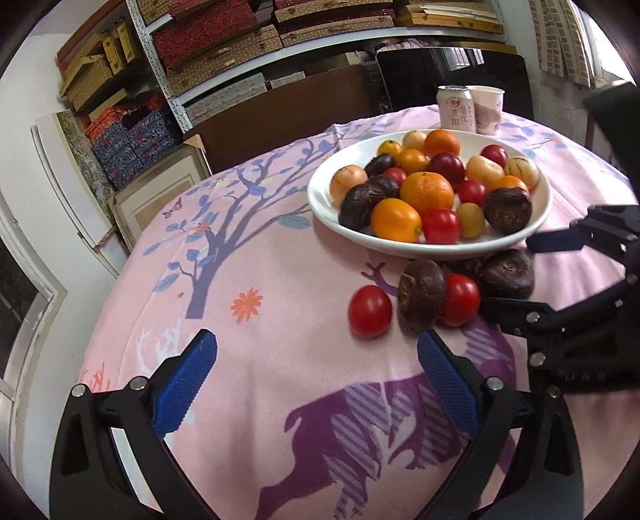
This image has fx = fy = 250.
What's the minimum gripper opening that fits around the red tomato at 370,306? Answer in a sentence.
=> I'd estimate 0.027 m.
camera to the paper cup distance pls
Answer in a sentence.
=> It's about 0.259 m away.
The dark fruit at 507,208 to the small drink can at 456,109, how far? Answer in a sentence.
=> It comes to 0.265 m.
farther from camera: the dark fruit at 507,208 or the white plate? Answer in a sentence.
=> The white plate is more distant.
